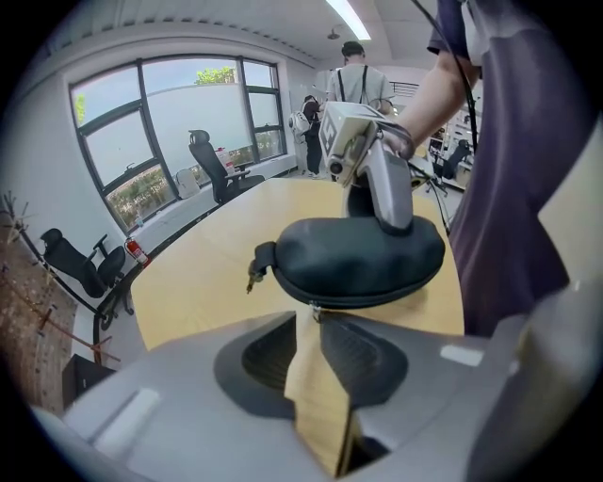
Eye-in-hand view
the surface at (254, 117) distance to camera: 210.3 cm
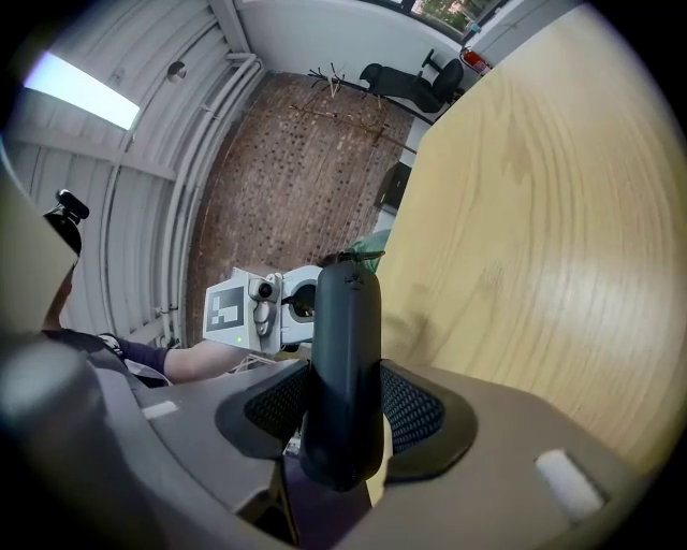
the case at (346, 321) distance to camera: 9.4 cm
